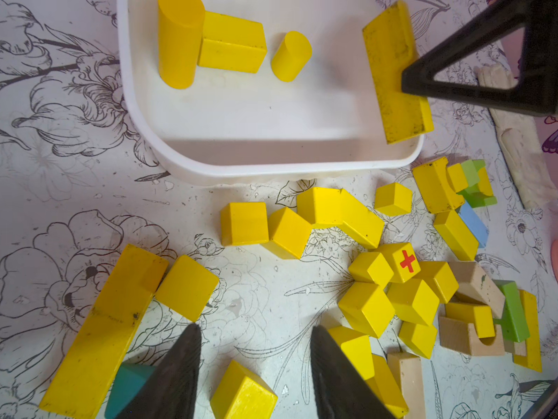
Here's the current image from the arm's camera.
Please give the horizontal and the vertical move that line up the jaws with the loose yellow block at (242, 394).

Left: 1.0 cm and down: 8.0 cm

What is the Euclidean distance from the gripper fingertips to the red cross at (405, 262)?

19.3 cm

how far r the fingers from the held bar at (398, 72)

19.7 cm

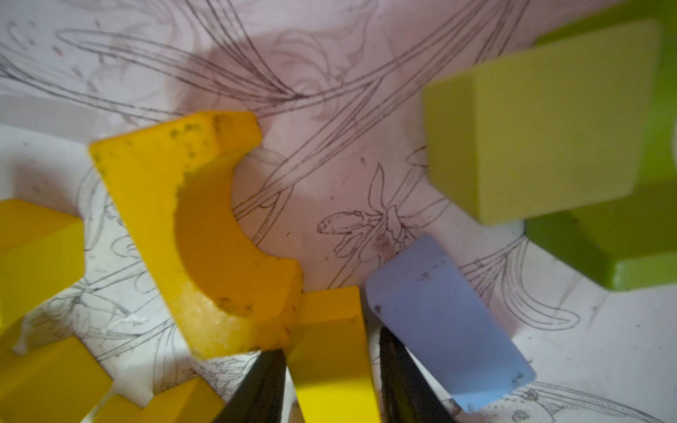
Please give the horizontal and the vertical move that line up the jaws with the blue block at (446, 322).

Right: 3.7 cm and up: 2.2 cm

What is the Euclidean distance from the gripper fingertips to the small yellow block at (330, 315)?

2.1 cm

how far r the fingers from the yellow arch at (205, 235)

6.3 cm

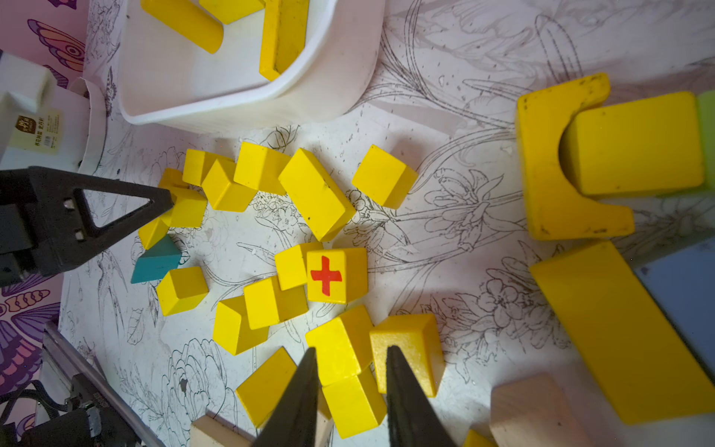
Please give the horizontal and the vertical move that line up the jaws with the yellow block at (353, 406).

Right: 0.1 cm and down: 7.5 cm

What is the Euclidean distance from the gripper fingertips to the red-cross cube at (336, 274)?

5.6 cm

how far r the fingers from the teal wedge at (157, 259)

26.1 cm

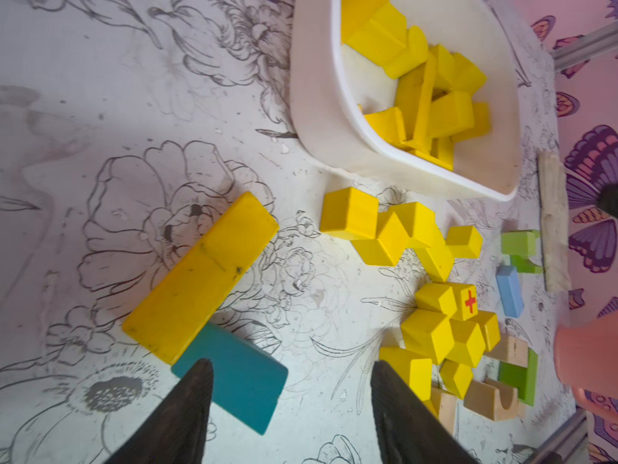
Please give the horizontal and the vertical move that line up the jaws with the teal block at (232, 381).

Left: 3.2 cm and down: 3.9 cm

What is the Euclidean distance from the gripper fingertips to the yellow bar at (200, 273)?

7.1 cm

